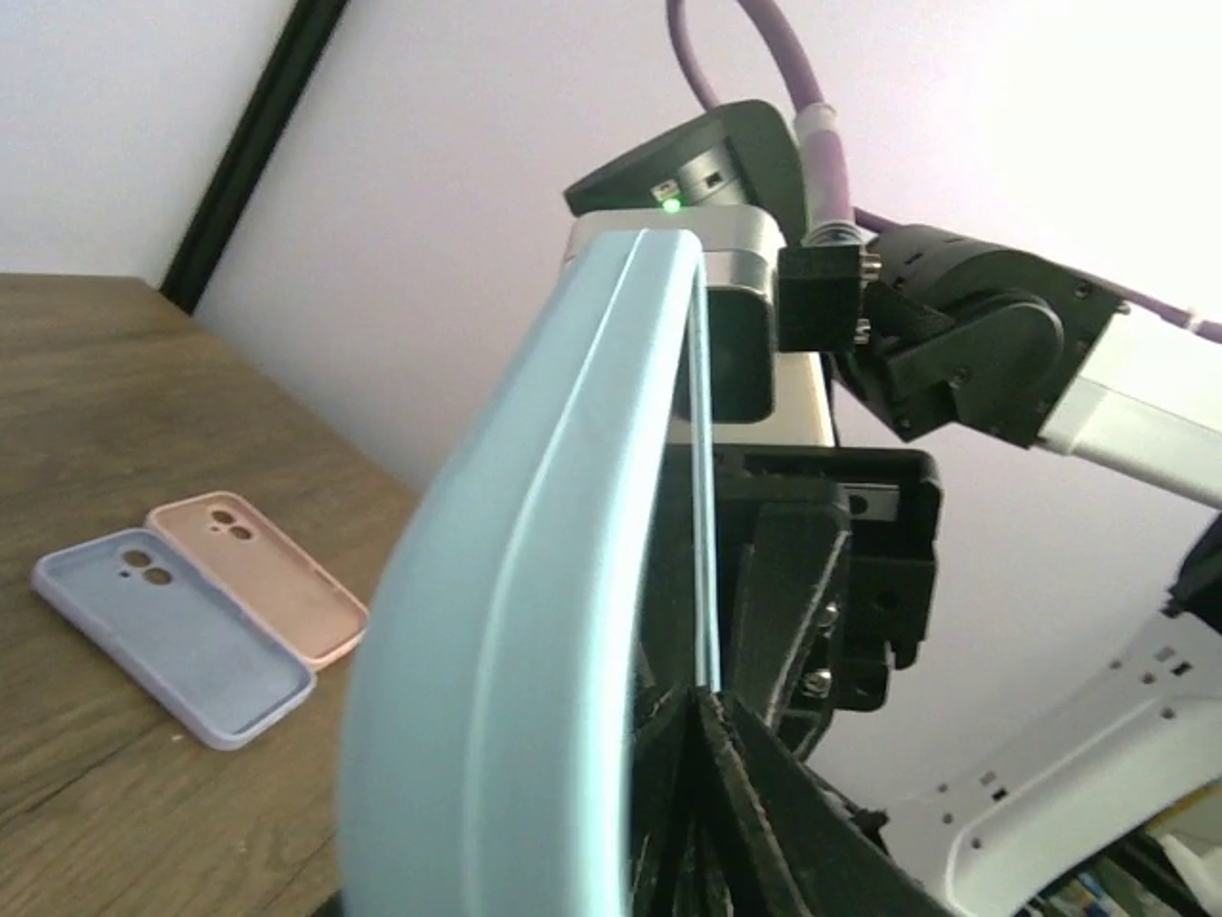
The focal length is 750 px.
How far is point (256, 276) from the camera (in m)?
0.777
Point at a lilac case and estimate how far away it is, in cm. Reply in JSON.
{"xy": [121, 587], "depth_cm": 42.6}
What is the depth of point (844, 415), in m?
0.646
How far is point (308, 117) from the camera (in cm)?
73.1
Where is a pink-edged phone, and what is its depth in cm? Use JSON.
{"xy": [239, 549], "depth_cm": 50.9}
